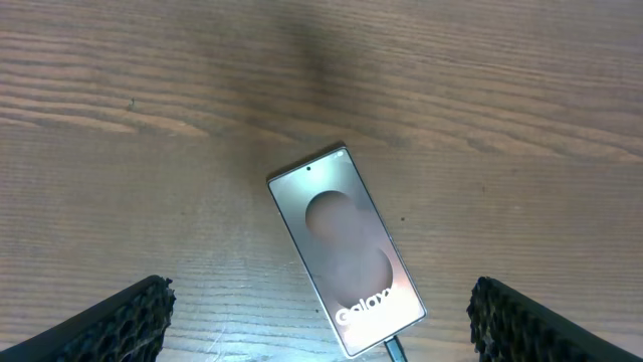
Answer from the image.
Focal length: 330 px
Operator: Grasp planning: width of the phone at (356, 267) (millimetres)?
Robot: 75
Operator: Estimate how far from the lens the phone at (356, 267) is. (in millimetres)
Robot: 272
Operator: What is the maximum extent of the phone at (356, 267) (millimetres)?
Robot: 164
